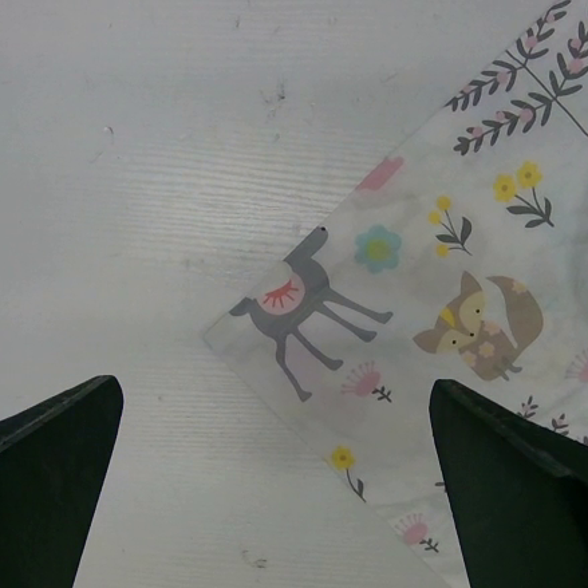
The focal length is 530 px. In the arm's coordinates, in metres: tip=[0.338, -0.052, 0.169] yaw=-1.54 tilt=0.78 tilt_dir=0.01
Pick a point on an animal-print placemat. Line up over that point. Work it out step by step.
Animal-print placemat: pixel (474, 267)
Spot straight below the gripper: (280, 331)
Offset right in the image ~ 0.108 m
Offset up in the image ~ 0.037 m
Image right, in the arm's axes = (cos(yaw), sin(yaw)) = (cos(-1.54), sin(-1.54)) = (0.031, -1.000)
Image up, in the arm's axes = (-sin(yaw), cos(yaw)) = (1.000, 0.031)
Move = offset right * image right + offset up * image up = 0.108 * (0.031, -1.000) + 0.037 * (1.000, 0.031) = (0.040, -0.107) m
New position = tip + move = (0.338, -0.052) + (0.040, -0.107) = (0.378, -0.159) m
Length of the move = sqrt(0.040**2 + (-0.107)**2) = 0.114 m
Already lined up (within 0.02 m)? 0.114 >= 0.02, so no
